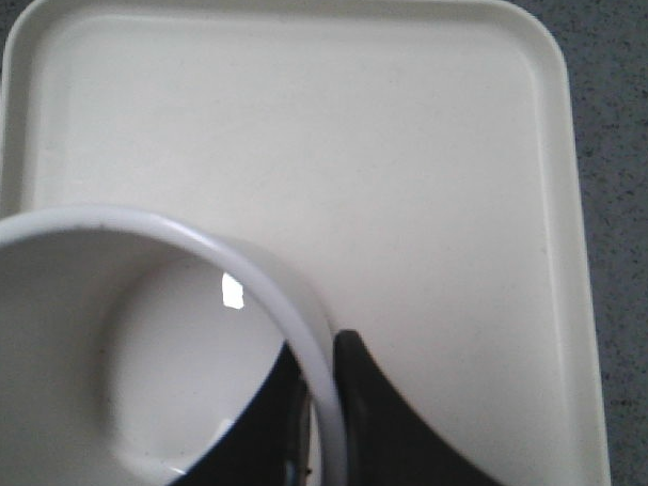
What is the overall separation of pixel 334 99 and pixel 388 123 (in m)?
0.024

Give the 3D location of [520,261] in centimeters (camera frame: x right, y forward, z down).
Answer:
(8.0, 21.5, 0.7)

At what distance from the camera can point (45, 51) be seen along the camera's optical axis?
0.203 meters

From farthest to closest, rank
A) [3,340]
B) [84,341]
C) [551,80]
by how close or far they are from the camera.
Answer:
[551,80] → [84,341] → [3,340]

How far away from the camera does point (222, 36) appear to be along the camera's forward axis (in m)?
0.215

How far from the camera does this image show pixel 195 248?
0.317 ft

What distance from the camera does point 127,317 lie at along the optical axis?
0.574 ft

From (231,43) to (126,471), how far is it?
0.532ft

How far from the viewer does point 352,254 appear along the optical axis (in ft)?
0.685

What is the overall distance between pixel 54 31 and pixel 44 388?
13.8 cm

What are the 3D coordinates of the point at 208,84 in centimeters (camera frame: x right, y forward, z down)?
(-4.7, 21.2, -6.4)

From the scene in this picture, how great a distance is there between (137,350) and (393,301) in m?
0.096

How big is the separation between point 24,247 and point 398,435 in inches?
3.18

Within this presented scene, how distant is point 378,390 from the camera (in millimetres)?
89

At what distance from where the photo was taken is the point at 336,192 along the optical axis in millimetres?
212

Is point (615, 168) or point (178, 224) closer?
point (178, 224)

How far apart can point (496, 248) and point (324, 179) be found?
0.248 feet

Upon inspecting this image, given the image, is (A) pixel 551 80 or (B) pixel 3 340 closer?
(B) pixel 3 340

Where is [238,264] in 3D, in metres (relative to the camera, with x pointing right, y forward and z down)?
(-0.016, 0.097, 0.004)

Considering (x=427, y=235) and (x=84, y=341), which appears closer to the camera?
(x=84, y=341)

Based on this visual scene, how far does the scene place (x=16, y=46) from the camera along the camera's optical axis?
0.196 meters

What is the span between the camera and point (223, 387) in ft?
0.583

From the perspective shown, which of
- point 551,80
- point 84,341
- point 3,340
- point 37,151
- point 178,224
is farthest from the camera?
point 551,80
